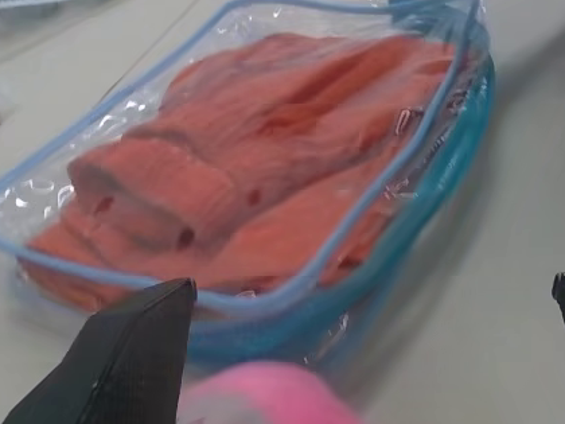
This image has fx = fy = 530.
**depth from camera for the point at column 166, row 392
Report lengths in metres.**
roughly 0.081 m

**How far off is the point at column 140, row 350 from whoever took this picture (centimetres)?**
roughly 7.3 cm

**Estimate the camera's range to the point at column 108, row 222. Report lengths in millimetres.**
roughly 231 mm

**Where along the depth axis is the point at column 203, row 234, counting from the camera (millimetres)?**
roughly 201 mm

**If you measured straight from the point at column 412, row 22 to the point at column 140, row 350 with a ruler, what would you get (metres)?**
roughly 0.249 m

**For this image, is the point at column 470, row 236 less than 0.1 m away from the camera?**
no

